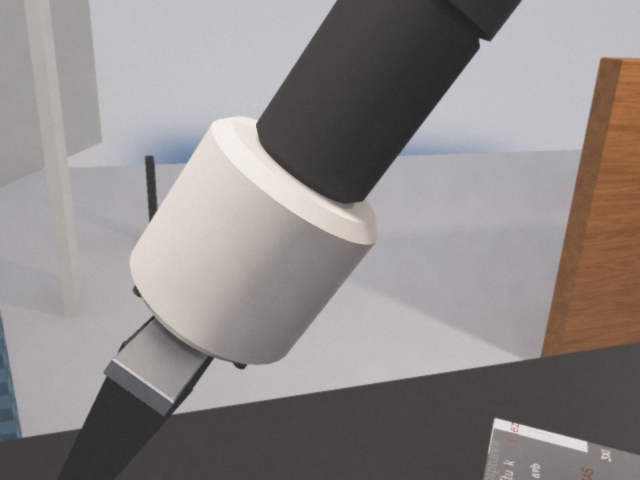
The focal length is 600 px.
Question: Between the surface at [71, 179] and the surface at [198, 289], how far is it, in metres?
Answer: 4.16

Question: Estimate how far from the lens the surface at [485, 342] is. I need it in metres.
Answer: 2.21

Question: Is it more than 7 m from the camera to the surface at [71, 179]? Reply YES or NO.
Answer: NO

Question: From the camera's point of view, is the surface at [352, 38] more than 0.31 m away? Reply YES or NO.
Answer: NO

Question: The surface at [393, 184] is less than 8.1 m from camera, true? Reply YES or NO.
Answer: YES

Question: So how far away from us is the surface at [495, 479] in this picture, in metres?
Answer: 0.42

